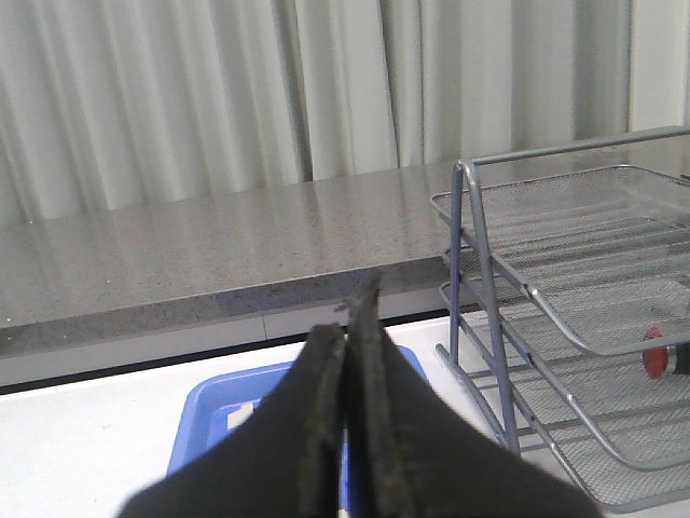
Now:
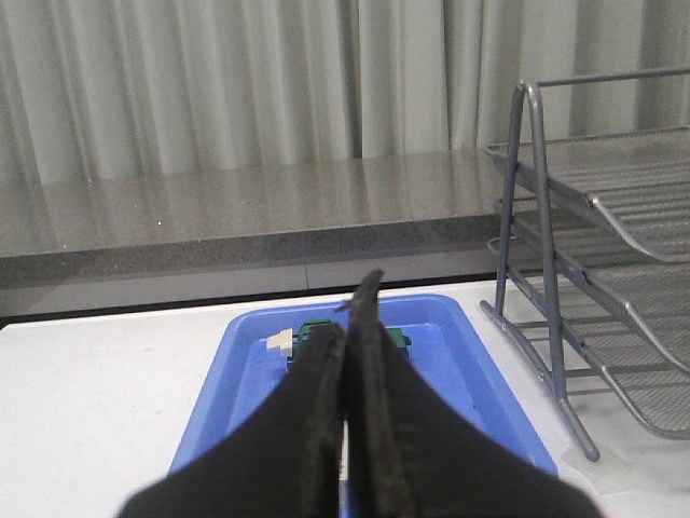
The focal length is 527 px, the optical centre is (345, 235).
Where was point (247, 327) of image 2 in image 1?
[207, 397]
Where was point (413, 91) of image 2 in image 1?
[360, 112]
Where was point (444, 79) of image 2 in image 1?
[389, 99]
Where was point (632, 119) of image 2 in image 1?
[570, 129]
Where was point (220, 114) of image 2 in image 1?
[165, 146]
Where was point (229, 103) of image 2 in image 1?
[173, 134]
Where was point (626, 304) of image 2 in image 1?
[569, 397]
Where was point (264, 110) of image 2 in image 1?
[210, 139]
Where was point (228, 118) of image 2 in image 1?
[173, 149]
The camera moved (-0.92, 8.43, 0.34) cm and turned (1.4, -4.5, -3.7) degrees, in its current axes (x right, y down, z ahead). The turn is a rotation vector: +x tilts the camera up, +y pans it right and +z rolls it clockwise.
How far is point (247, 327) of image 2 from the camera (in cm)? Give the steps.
In image 1: (207, 397)
Lens distortion: small
Corrected for the turn = (207, 397) rotated by (-1.4, 4.5, 3.7) degrees = (239, 400)
Parallax in y = 400 − 327 = 73 px
Pixels from centre = 400 − 235 = 165 px
Depth = (focal length × move down − pixels from centre × move ahead) ÷ parallax = (527 × 8.43 − 165 × 0.34) ÷ 73 = (4442.61 − 56.1) ÷ 73 = 4386.51 ÷ 73 = 60.1 cm
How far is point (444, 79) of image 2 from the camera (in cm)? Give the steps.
In image 1: (389, 99)
Lens distortion: small
Corrected for the turn = (389, 99) rotated by (-1.4, 4.5, 3.7) degrees = (439, 116)
Parallax in y = 116 − 79 = 37 px
Pixels from centre = 116 − 235 = -119 px
Depth = (focal length × move down − pixels from centre × move ahead) ÷ parallax = (527 × 8.43 − (-119) × 0.34) ÷ 37 = (4442.61 − (-40.46)) ÷ 37 = 4483.07 ÷ 37 = 121.2 cm
